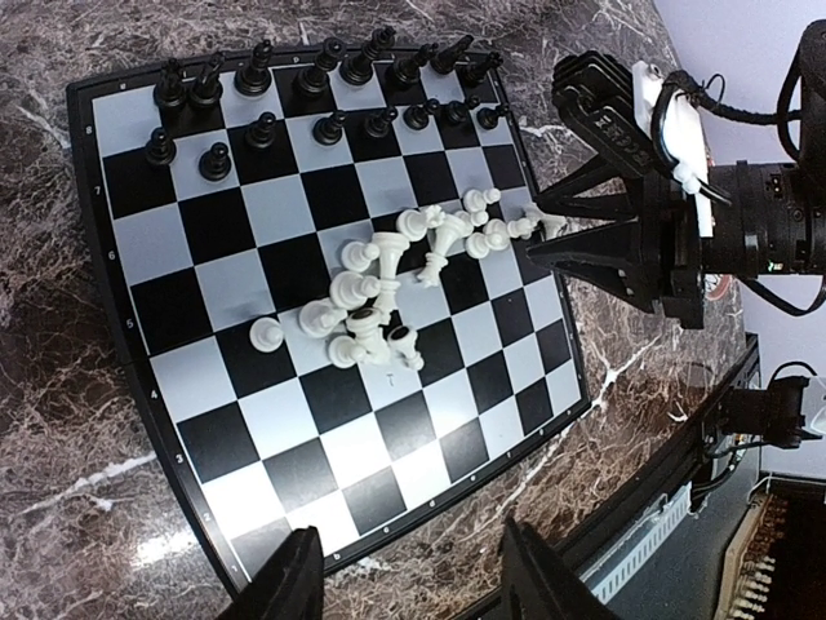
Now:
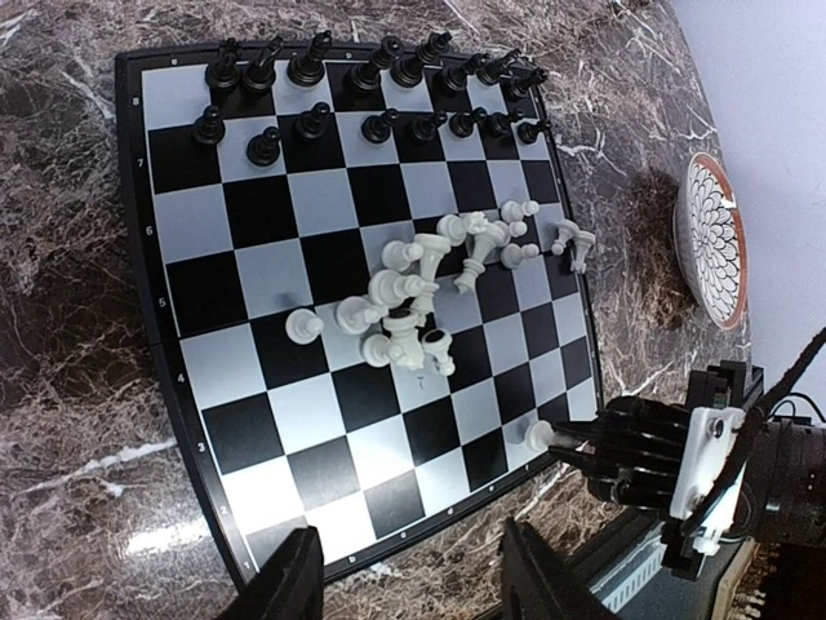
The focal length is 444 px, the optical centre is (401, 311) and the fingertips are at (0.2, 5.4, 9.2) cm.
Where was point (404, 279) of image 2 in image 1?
[361, 280]
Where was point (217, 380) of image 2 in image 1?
[189, 393]
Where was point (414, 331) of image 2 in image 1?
[378, 329]
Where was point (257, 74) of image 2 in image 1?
[203, 90]
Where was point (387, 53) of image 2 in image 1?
[329, 55]
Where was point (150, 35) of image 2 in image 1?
[100, 61]
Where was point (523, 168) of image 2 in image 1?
[484, 155]
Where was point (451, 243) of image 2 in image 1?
[410, 239]
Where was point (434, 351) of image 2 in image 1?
[401, 348]
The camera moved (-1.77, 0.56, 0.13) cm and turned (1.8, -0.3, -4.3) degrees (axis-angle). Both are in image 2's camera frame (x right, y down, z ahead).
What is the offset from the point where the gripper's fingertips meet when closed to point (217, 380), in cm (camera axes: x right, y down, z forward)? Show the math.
Match in image 1: (189, 393)
Lens distortion: too large to triangulate
Depth ≈ 18.0 cm
Right of the camera ≈ -8.0 cm
Down from the camera ≈ 3.0 cm
From the fingertips = (right, down, depth) - fingertips = (-8.0, 3.0, 18.0) - (0.2, 5.4, 9.2) = (-8.2, -2.4, 8.8) cm
If I closed now, would that point be between the fingertips? no
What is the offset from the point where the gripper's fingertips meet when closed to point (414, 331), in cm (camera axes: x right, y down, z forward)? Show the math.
Match in image 1: (378, 329)
Lens distortion: small
With the camera's turn undone = (378, 329) rotated by (-1.8, 0.3, 4.3) degrees = (378, 341)
Parallax in x = 378 - 414 = -36 px
Pixels from centre = 378 - 401 = -23 px
Depth = (focal length * move right - pixels from centre * move ahead) / parallax = (444 * (-1.77) - (-23) * 0.13) / (-36) = (-785.88 - (-2.99)) / (-36) = -782.89 / (-36) = 21.7 cm
Right of the camera = (x - centre x) * depth / focal length = (414 - 401) * 21.7 / 444 = 0.6 cm
Down from the camera = (y - centre y) * depth / focal length = (331 - 311) * 21.7 / 444 = 1.0 cm
From the fingertips = (right, down, depth) - fingertips = (0.6, 1.0, 21.7) - (0.2, 5.4, 9.2) = (0.4, -4.4, 12.5) cm
If I closed now, would that point be between the fingertips? no
